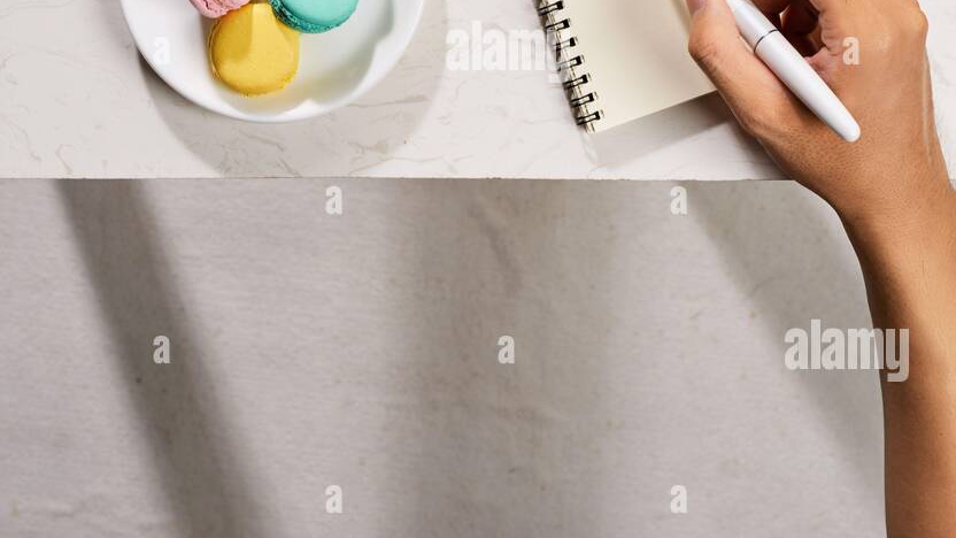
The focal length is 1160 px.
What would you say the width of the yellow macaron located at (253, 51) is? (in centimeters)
~4 centimeters
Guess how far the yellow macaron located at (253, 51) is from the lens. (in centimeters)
~53 centimeters
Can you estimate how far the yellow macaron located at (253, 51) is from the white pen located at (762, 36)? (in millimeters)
~232 millimeters
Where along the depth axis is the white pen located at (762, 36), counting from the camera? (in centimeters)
~53 centimeters
